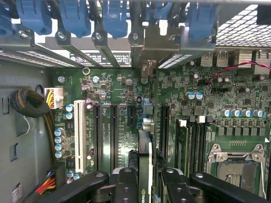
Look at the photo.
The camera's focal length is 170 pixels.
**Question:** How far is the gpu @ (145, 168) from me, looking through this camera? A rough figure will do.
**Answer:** 13 cm

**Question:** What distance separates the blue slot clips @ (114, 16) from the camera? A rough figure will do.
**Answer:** 8 cm

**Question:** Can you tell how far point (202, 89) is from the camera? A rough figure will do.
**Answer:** 20 cm

